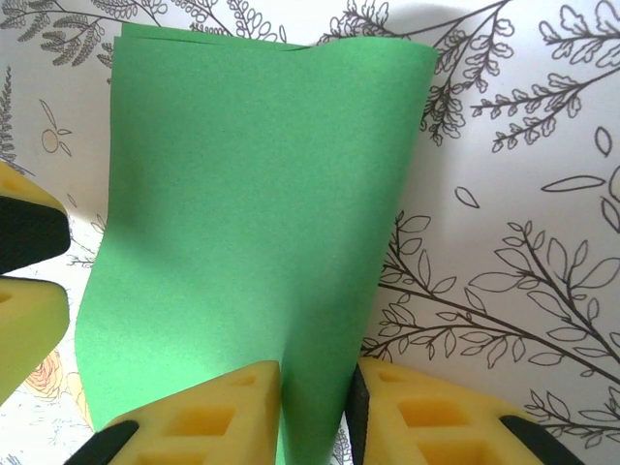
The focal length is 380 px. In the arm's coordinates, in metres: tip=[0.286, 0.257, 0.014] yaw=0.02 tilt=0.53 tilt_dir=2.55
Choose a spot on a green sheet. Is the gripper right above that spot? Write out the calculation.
Green sheet: pixel (262, 155)
Spot straight below the gripper: (317, 376)
Offset right in the image ≈ -0.013 m
Offset up in the image ≈ 0.054 m
Image right, in the arm's axes = (cos(yaw), sin(yaw)) = (cos(0.02), sin(0.02)) = (1.000, 0.020)
Image up, in the arm's axes = (-sin(yaw), cos(yaw)) = (-0.020, 1.000)
Move = offset right × image right + offset up × image up = -0.013 × (1.000, 0.020) + 0.054 × (-0.020, 1.000) = (-0.014, 0.054) m
Goal = tip + move = (0.286, 0.257) + (-0.014, 0.054) = (0.272, 0.311) m
Length of the move = √((-0.014)² + 0.054²) = 0.056 m
Lined up (within 0.02 m)? 0.056 ≥ 0.02, so no
